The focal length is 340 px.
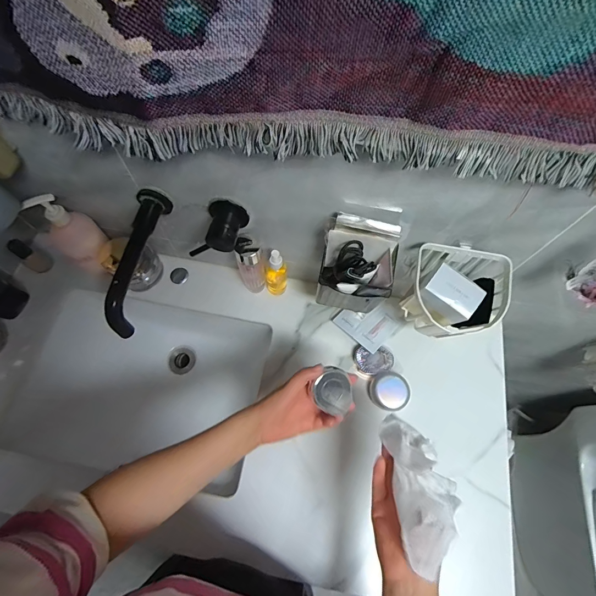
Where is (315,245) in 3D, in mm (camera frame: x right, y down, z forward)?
(28, -86, 553)

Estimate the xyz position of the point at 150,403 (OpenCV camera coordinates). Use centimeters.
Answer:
(-28.9, 20.7, 66.5)

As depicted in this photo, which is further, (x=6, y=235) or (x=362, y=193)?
(x=6, y=235)

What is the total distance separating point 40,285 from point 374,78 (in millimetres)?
603

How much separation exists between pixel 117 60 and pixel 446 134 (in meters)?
0.26

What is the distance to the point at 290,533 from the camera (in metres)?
0.51

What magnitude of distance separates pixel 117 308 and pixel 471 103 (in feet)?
1.44

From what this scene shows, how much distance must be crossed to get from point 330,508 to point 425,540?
209 mm

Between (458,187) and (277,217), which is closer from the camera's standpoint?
(458,187)

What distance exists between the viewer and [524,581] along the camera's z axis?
1.02 metres

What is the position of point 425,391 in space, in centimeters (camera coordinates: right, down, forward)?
(23.7, 17.3, 63.0)

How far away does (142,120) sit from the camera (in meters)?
0.29

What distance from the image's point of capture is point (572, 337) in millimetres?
705

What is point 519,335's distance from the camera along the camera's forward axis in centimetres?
76.6

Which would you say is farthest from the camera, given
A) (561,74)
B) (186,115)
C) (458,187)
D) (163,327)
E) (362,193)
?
(163,327)

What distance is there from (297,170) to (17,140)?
0.31 m

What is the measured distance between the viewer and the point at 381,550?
35.6 centimetres

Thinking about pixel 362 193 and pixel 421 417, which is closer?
pixel 362 193

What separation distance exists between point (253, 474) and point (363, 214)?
1.421 feet

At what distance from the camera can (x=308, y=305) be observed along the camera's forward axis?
25.25 inches

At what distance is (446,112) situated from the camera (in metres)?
0.28

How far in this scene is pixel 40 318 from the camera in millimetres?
535

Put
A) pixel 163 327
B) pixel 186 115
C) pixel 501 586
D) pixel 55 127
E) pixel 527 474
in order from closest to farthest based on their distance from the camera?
pixel 186 115, pixel 55 127, pixel 501 586, pixel 163 327, pixel 527 474
